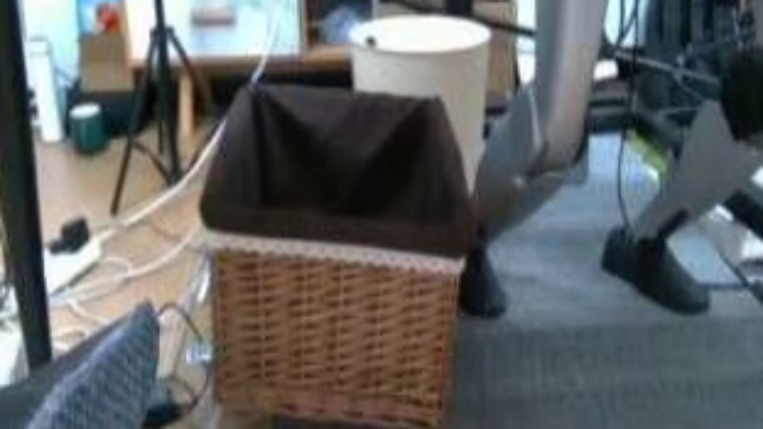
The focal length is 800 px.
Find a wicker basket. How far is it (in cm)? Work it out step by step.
Location: (332, 334)
Endpoints: (215, 321), (452, 345)
Apparent size = √((452 - 215)² + (345 - 321)²) = 238 px
Physical size ≈ 28.8 cm
Distance = focal length × physical size / apparent size = 800 × 28.8 / 238 = 96.8 cm
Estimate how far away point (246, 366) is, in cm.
97.9
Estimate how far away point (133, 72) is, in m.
2.277
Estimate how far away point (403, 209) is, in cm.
134.1
